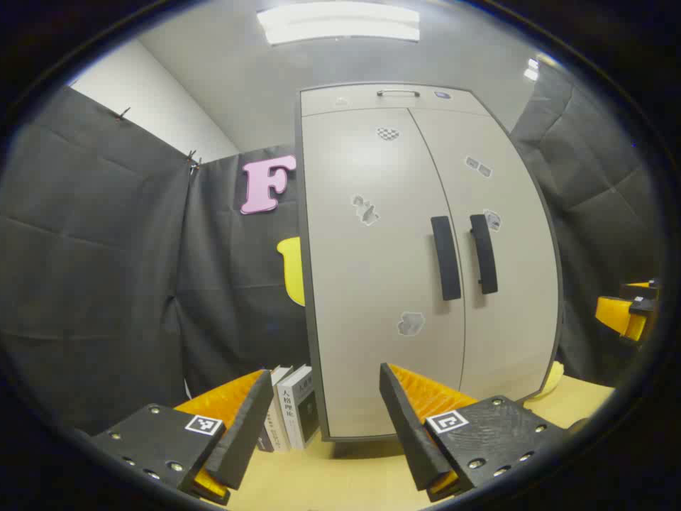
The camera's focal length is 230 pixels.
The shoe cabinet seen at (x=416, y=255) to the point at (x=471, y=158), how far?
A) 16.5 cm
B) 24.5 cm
B
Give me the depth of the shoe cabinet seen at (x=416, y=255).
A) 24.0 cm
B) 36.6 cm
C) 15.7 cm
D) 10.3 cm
B
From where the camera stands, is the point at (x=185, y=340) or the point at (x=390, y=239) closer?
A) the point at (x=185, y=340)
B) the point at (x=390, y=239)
B
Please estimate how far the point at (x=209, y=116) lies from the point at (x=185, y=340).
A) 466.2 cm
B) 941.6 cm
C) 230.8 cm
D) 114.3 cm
C
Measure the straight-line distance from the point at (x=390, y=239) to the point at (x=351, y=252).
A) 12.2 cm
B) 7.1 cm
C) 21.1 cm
B
